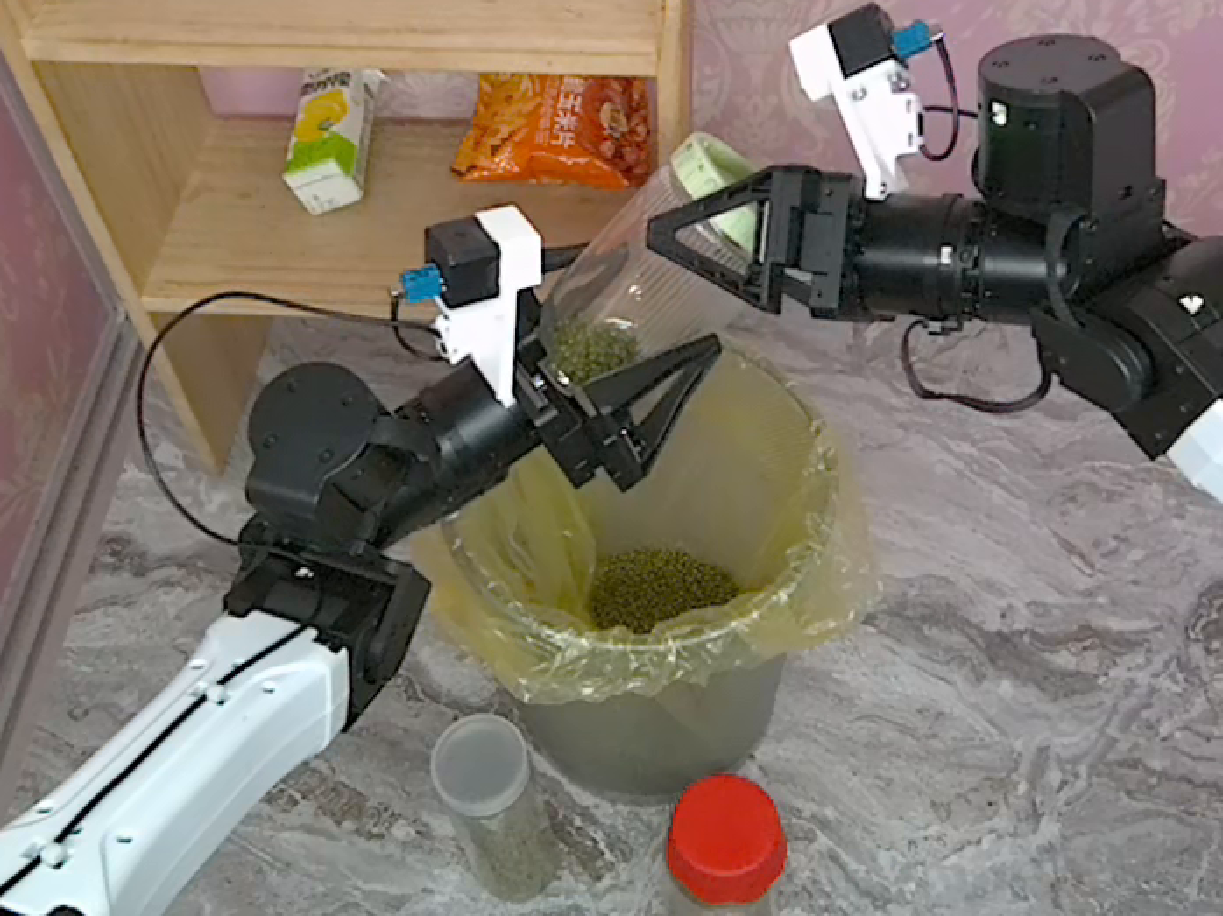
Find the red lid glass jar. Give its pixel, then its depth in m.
(728, 839), 0.761 m
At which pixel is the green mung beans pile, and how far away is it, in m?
(628, 587), 0.973 m
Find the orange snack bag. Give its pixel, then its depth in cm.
(517, 128), 97.2 cm
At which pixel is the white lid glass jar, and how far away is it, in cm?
(480, 760), 74.4 cm
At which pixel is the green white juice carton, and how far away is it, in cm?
(333, 111), 97.1 cm
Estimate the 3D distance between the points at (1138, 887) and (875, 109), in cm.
57.0
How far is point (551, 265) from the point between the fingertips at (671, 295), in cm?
6.6
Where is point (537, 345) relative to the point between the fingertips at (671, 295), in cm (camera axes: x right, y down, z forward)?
-6.8, 2.8, -3.1
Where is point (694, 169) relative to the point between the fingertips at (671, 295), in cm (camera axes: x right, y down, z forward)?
1.1, -5.5, -6.6
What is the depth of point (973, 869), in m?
0.88
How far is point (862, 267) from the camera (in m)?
0.60
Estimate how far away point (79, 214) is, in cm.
86.3
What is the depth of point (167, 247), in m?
0.96
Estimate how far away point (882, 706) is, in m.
0.95
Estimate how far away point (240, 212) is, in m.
0.98
